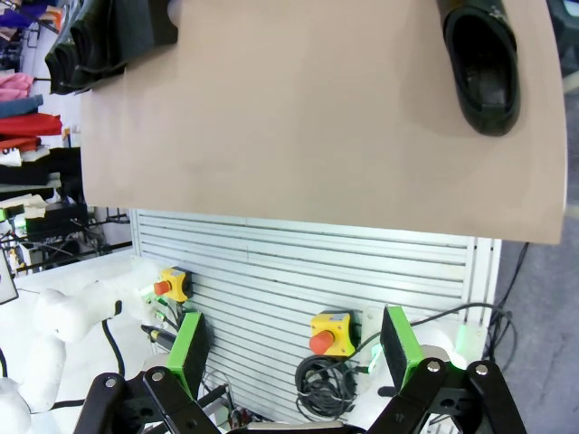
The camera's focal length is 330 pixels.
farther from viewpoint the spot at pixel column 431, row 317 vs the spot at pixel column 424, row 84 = spot at pixel column 431, row 317
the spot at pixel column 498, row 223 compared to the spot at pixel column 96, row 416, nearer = spot at pixel column 96, row 416
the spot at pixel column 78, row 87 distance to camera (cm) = 67.4
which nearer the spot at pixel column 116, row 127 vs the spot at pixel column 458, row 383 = spot at pixel column 458, row 383
